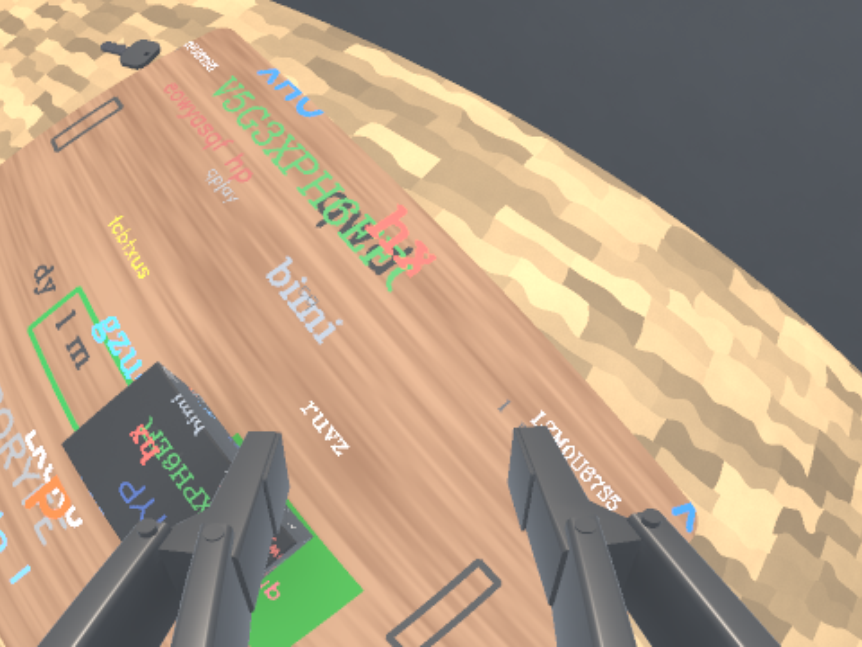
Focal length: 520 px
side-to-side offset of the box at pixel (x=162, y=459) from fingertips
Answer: 0.069 metres left
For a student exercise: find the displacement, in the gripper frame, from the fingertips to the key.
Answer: 0.159 metres left, then 0.139 metres up, then 0.194 metres forward
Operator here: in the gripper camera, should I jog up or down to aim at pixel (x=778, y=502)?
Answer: down
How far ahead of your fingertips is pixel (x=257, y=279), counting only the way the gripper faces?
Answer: 0.093 metres
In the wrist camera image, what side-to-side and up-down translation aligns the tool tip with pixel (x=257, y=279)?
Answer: 0.057 metres left, then 0.022 metres up
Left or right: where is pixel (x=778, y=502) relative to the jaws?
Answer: right
